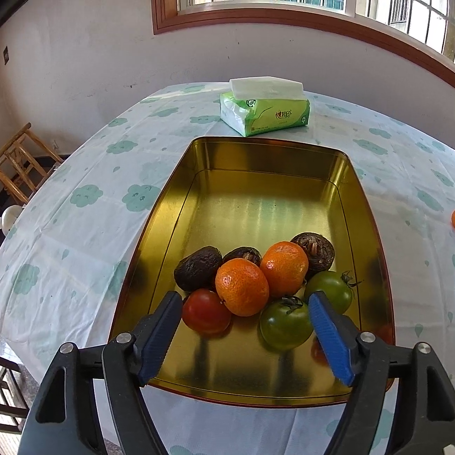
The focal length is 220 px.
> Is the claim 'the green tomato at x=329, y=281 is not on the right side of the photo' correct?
no
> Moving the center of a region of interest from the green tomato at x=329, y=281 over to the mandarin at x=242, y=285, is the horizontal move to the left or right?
left
